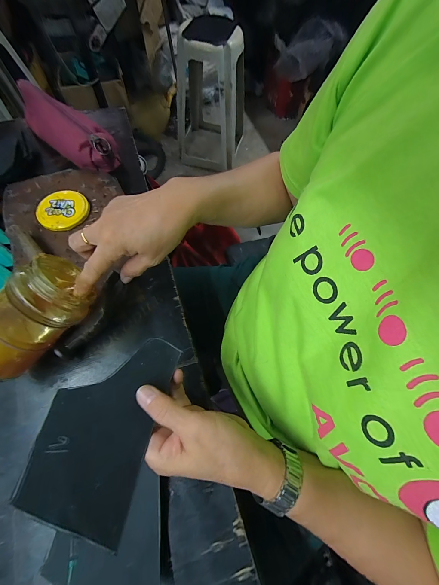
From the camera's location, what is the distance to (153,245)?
0.823 ft

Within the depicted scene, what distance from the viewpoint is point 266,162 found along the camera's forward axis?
325 millimetres

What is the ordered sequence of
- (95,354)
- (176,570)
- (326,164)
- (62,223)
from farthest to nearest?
(62,223)
(95,354)
(176,570)
(326,164)

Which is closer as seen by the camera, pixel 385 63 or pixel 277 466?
pixel 385 63

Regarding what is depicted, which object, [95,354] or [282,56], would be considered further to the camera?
[282,56]

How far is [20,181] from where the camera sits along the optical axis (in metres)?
0.402

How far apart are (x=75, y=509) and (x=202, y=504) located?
14.3 cm

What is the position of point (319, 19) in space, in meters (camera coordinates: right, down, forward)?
(0.479, -1.307, 1.159)

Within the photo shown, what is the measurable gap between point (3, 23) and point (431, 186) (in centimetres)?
187.4

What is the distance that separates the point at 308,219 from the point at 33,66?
2093 millimetres

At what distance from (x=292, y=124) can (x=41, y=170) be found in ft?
5.814

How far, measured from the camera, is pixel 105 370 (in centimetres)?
30.9

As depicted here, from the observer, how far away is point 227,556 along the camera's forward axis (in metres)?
0.239

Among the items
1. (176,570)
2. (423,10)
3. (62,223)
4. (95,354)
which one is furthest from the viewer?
(62,223)

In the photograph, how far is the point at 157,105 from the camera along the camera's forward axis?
4.958 ft

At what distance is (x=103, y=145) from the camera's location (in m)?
0.399

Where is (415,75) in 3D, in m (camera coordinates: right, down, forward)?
(0.112, -0.124, 0.138)

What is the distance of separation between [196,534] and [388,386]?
0.244 m

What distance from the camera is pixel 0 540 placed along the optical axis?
243 millimetres

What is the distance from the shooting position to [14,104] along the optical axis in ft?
4.497

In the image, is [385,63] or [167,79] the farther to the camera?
[167,79]

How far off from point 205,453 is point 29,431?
221mm

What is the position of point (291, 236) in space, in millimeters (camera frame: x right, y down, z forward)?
(63, -49, 213)
